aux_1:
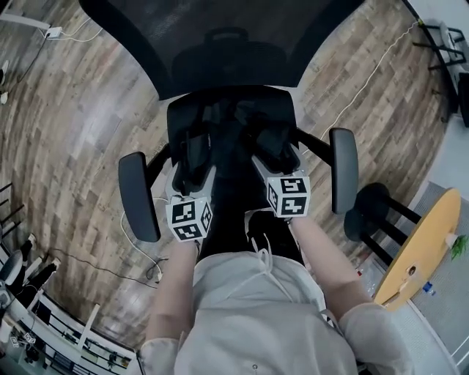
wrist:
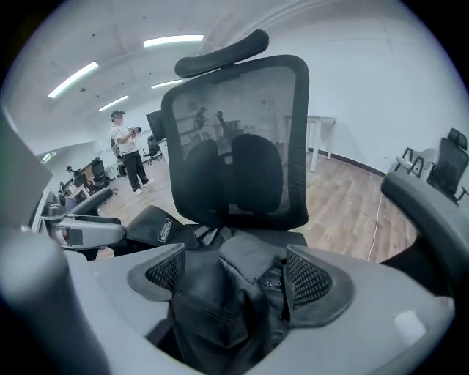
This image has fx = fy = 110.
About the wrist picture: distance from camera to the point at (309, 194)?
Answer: It's roughly 105.7 cm from the lens.
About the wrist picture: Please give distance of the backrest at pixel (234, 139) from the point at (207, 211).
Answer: Roughly 26.0 cm in a straight line.
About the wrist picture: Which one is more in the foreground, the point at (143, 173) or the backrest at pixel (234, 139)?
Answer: Going with the backrest at pixel (234, 139).
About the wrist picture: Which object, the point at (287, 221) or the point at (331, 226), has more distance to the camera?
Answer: The point at (331, 226) sits farther back.
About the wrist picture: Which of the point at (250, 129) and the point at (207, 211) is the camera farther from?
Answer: Looks like the point at (207, 211).
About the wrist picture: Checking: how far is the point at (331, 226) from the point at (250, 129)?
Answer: Around 97.6 cm, point to point.
